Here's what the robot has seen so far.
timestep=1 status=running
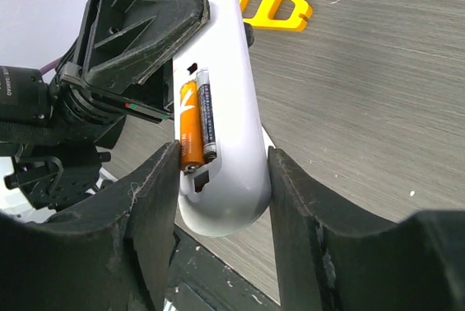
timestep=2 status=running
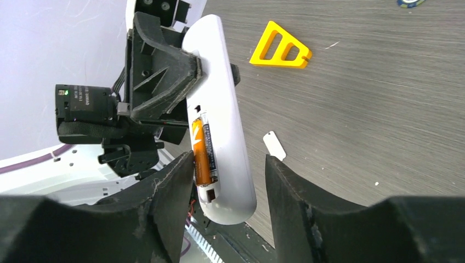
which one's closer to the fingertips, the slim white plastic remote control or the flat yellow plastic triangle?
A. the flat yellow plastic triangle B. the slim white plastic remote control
B. the slim white plastic remote control
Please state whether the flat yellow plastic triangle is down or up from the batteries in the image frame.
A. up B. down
A. up
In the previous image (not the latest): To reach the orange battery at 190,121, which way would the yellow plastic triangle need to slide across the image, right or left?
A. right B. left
B. left
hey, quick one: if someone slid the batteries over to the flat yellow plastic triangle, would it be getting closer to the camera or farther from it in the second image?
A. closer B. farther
B. farther
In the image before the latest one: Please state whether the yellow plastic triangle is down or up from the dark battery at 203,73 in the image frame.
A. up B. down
A. up
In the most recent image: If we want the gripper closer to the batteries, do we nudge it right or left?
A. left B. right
A. left
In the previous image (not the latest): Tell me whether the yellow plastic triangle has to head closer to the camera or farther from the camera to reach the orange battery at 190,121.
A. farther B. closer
B. closer
